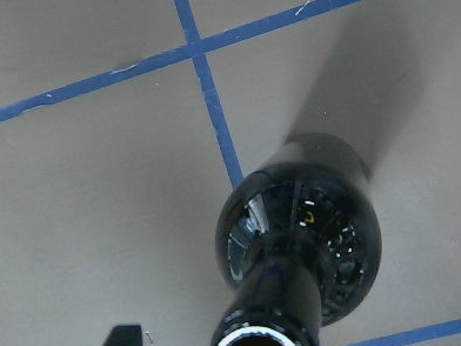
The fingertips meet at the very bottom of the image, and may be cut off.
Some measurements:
fingertip distance (the bottle at pixel x=296, y=257): 5.1cm.
